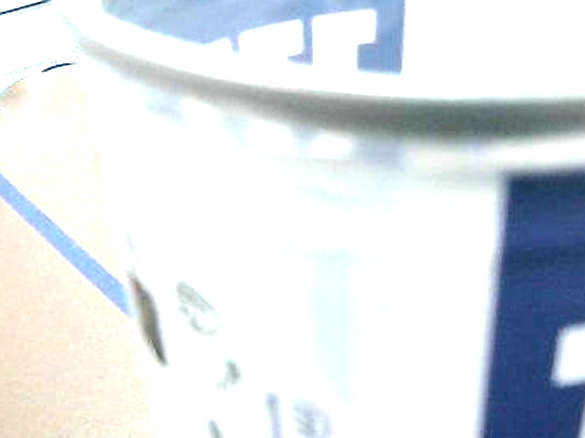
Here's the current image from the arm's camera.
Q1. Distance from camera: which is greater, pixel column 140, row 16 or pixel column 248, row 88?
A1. pixel column 140, row 16

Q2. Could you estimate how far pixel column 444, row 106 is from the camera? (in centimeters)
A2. 10.4 cm

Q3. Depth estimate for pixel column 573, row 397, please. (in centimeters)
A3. 12.1 cm

